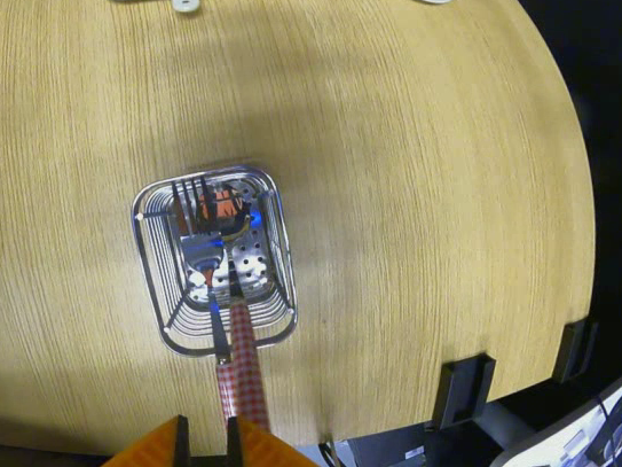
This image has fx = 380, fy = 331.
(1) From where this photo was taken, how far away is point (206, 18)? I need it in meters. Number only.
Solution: 0.258
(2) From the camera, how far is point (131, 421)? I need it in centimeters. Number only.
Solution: 27.5
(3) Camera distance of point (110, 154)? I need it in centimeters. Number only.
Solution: 25.2
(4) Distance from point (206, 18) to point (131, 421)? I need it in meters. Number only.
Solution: 0.417
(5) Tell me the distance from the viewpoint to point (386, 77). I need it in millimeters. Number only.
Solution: 287
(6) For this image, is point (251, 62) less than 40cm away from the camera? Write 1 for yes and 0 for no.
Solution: 1
